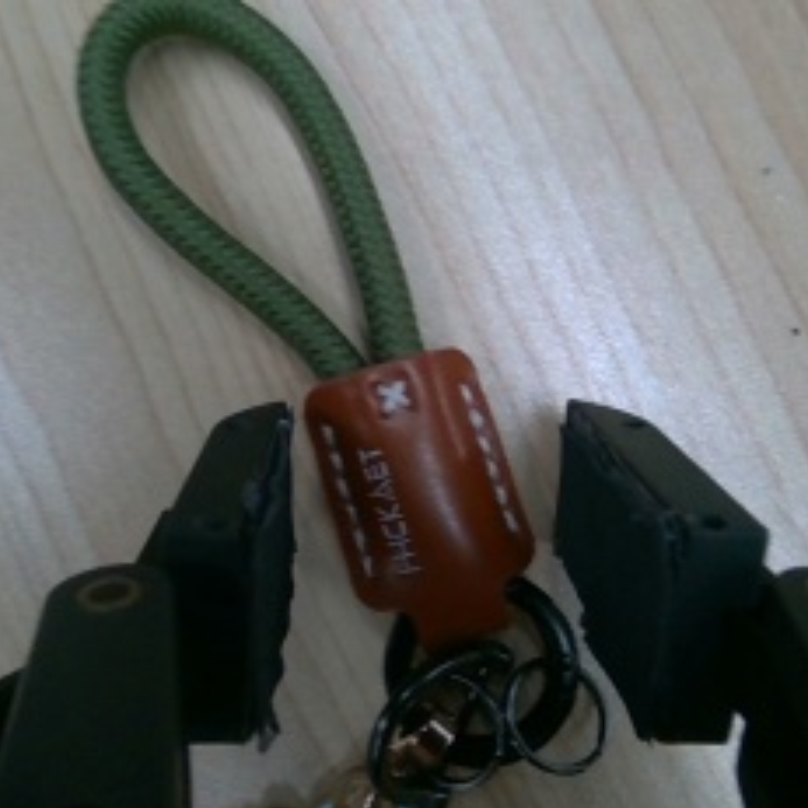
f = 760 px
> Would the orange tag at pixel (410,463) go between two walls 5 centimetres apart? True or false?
True
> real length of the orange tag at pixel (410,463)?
About 3.8 centimetres
